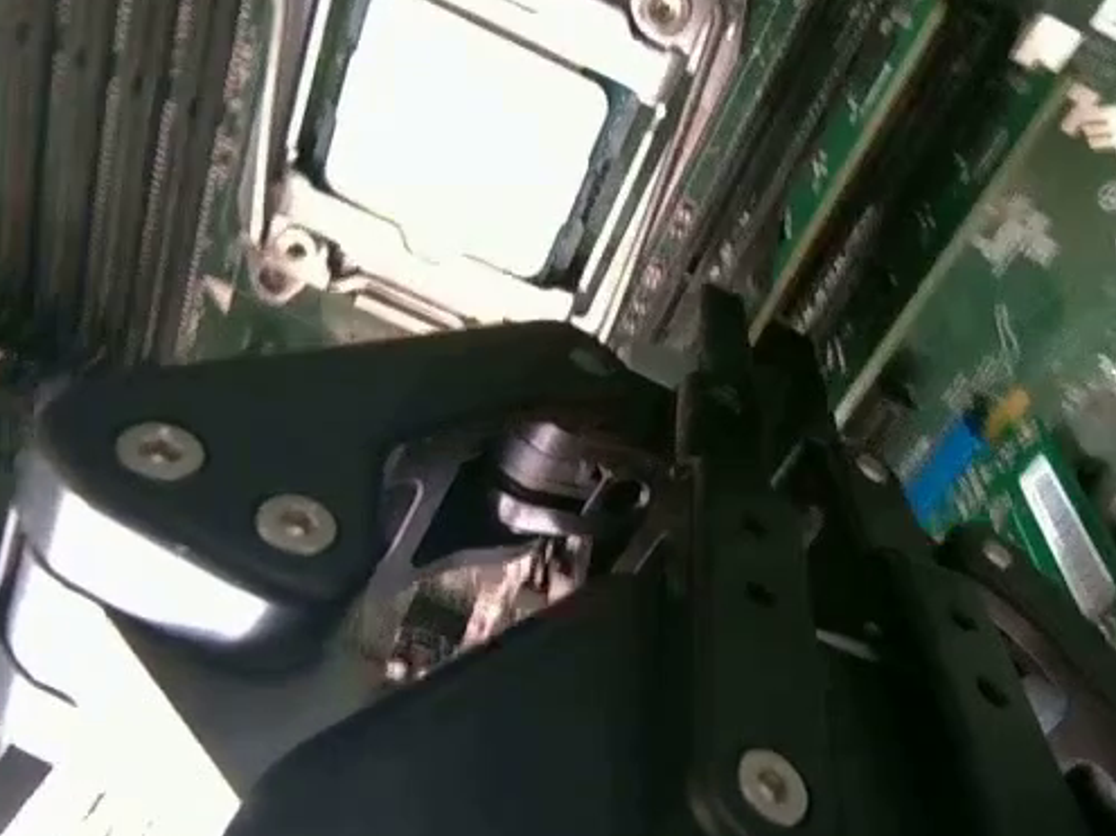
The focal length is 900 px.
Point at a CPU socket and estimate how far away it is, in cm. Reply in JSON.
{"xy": [506, 86], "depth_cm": 15.3}
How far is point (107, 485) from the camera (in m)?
0.068
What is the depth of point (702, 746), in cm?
6.5
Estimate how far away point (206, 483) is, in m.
0.073
